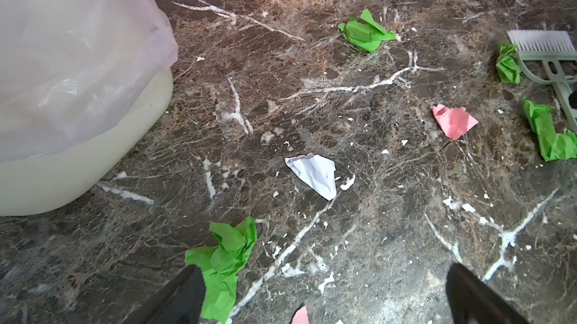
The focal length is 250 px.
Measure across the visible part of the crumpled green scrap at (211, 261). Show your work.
Actual size ~ 5.5 cm
Edges: (185, 252), (239, 271)
Apparent size = sqrt((239 - 185)**2 + (271 - 252)**2) = 57 px
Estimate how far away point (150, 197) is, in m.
0.249
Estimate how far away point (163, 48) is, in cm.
18.8
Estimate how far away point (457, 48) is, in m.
0.366
